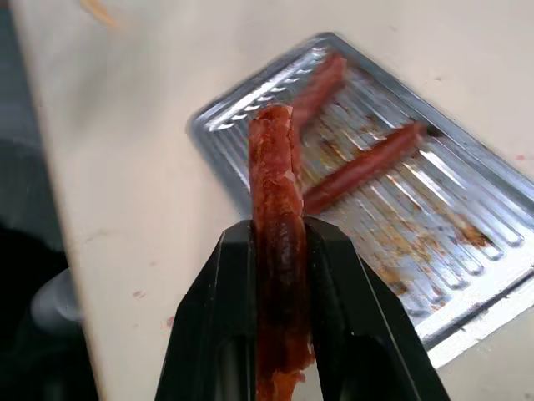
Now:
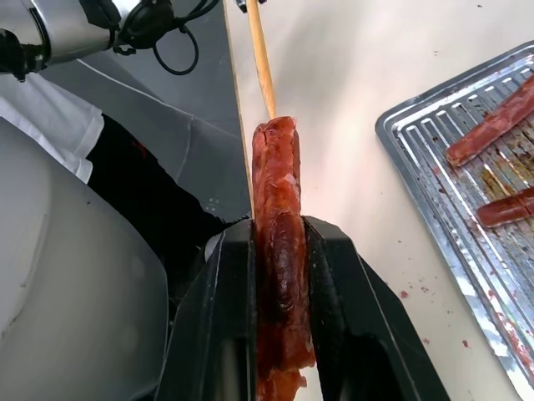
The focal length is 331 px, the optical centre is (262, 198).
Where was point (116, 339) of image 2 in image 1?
out of view
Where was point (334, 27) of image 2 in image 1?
[139, 27]
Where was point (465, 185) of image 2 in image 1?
hidden
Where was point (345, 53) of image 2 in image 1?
[153, 54]
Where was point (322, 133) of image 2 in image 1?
[138, 143]
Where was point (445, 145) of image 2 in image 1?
hidden
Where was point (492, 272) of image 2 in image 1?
hidden
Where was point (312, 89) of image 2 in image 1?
[122, 96]
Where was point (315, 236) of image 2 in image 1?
on the gripper
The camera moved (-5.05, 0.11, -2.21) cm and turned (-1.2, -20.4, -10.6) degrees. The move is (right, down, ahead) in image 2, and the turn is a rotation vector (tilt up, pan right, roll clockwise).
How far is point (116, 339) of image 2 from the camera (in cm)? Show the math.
Same point in image 1: out of view, so can't triangulate
Estimated depth ~ 23.5 cm
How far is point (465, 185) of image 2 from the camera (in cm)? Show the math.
Same point in image 1: hidden, so can't triangulate
Estimated depth ~ 23.2 cm
